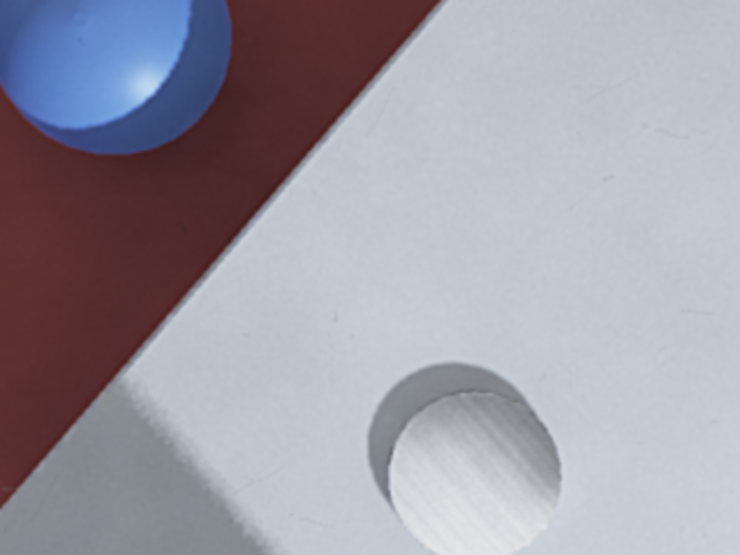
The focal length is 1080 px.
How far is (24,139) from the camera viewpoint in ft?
0.658

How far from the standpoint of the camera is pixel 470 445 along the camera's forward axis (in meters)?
0.161

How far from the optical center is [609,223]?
6.28 inches

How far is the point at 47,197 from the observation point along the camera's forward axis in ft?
0.662

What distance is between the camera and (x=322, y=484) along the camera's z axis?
0.164 meters

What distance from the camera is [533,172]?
0.159m

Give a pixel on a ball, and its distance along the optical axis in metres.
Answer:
(109, 31), 0.160 metres

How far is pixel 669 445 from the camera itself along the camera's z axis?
0.536 feet

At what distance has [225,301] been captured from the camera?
0.161 metres

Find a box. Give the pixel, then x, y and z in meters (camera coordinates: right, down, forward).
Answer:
(637,255), at (0.039, -0.003, 0.160)

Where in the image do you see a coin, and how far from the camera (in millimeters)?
(475, 475), 162 millimeters
